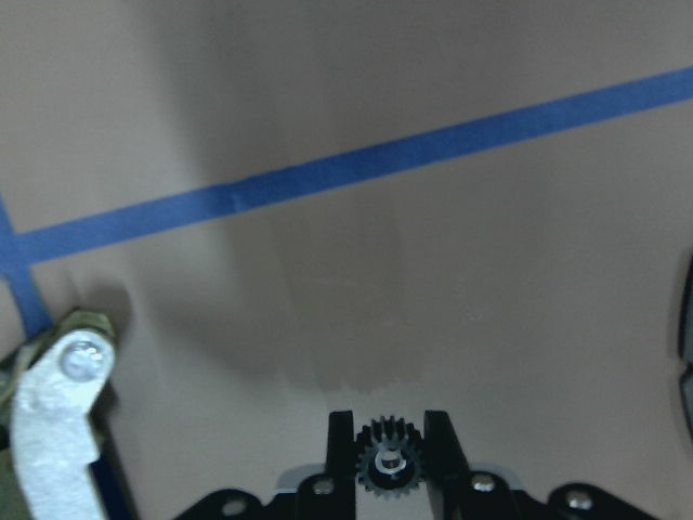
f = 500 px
- distance from camera to the point at (61,298): 15 centimeters
- the point at (203,147) depth (from camera): 15 centimeters
- the point at (210,213) distance from viewpoint: 15 centimeters
- depth to the point at (46,88): 14 centimeters
